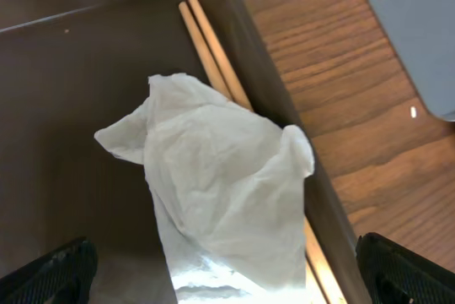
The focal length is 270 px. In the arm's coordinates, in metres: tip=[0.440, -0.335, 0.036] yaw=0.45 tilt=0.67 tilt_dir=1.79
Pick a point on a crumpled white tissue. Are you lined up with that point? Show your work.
Crumpled white tissue: at (218, 186)
Where the gripper would land, going straight down: (221, 245)
Error right in the picture ≈ 0.000 m
Error up in the picture ≈ 0.022 m
Picture right, in the arm's axes = (cos(yaw), sin(yaw)) = (cos(0.45), sin(0.45)) = (0.900, 0.435)
Picture up, in the arm's axes = (-sin(yaw), cos(yaw)) = (-0.435, 0.900)
Move = error right × picture right + error up × picture up = 0.000 × (0.900, 0.435) + 0.022 × (-0.435, 0.900) = (-0.010, 0.020) m
New position = tip + move = (0.440, -0.335) + (-0.010, 0.020) = (0.430, -0.315) m
Length of the move = √((-0.010)² + 0.020²) = 0.022 m
Lined up (within 0.02 m)? 0.022 ≥ 0.02, so no
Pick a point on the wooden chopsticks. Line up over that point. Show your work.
Wooden chopsticks: at (208, 51)
Where the gripper would land, going straight down: (221, 245)
Error right in the picture ≈ -0.004 m
Error up in the picture ≈ 0.092 m
Picture right, in the arm's axes = (cos(yaw), sin(yaw)) = (cos(0.45), sin(0.45)) = (0.900, 0.435)
Picture up, in the arm's axes = (-sin(yaw), cos(yaw)) = (-0.435, 0.900)
Move = error right × picture right + error up × picture up = -0.004 × (0.900, 0.435) + 0.092 × (-0.435, 0.900) = (-0.044, 0.081) m
New position = tip + move = (0.440, -0.335) + (-0.044, 0.081) = (0.396, -0.254) m
Length of the move = √((-0.044)² + 0.081²) = 0.092 m
Lined up before moving (within 0.02 m)? 0.092 ≥ 0.02, so no
